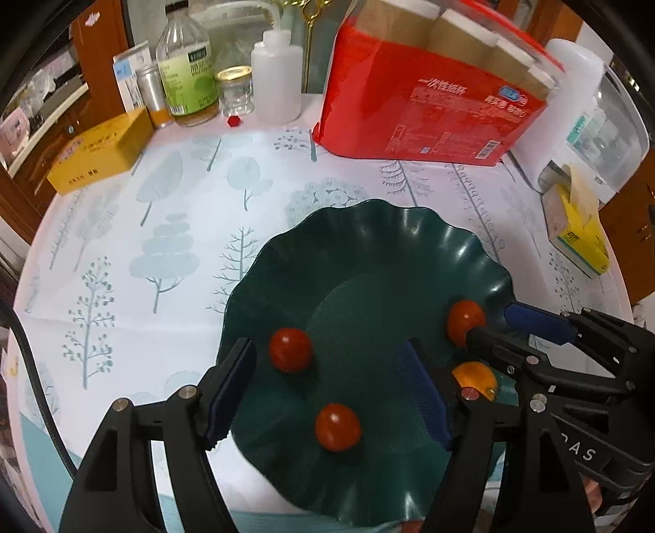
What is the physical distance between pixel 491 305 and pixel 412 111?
19.0 centimetres

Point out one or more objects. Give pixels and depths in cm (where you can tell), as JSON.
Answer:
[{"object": "dark green scalloped plate", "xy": [368, 245], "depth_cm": 19.5}, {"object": "yellow box", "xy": [98, 151]}, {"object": "yellow carton", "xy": [577, 229]}]

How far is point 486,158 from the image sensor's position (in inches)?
10.63

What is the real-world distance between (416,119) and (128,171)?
347mm

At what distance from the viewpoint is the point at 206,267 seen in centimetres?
18.8

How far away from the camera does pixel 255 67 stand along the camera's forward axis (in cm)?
20.7

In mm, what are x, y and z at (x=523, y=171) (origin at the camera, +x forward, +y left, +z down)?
(297, -331, -178)

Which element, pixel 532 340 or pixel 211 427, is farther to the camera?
pixel 532 340

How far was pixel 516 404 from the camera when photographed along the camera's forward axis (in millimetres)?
140

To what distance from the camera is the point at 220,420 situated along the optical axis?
0.070 metres

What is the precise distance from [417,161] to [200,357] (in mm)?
304

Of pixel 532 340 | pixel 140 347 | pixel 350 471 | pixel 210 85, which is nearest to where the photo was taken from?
pixel 350 471

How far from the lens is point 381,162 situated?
0.854 ft

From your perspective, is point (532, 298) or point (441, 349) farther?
point (532, 298)

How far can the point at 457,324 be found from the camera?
159mm

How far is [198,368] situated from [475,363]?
7.67 inches

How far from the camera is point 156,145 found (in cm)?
25.4

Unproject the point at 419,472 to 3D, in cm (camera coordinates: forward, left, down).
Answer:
(12.9, -6.6, 13.6)
